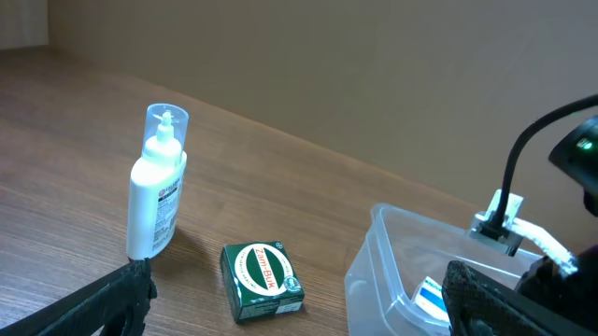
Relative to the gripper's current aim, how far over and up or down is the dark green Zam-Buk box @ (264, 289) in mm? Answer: 29 mm to the left and 135 mm down
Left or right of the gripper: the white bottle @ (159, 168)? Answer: Left
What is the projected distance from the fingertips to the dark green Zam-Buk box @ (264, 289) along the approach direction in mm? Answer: 116 mm
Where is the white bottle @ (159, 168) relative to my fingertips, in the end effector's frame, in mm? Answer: 106 mm to the left, 29 mm down and 135 mm forward
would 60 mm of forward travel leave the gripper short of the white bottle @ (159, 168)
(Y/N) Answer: Y
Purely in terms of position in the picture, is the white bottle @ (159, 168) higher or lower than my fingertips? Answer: Higher
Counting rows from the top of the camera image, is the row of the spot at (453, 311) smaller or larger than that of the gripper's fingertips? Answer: Larger
